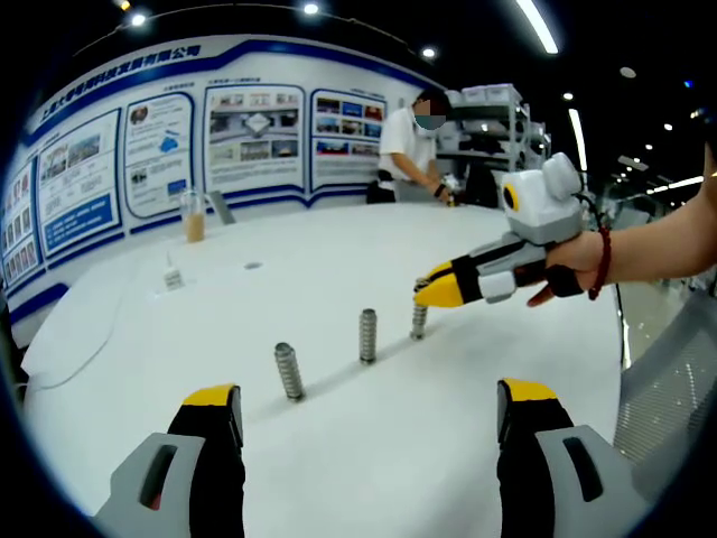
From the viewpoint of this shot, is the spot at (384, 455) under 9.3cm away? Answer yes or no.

no

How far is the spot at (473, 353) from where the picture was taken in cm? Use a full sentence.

The scene depth at the spot at (473, 353) is 22.7cm.

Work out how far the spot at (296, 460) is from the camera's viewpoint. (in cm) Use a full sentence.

Relative to the camera, the spot at (296, 460) sits at a depth of 12.4cm.

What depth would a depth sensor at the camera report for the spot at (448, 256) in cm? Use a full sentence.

Relative to the camera, the spot at (448, 256) sits at a depth of 51.5cm.

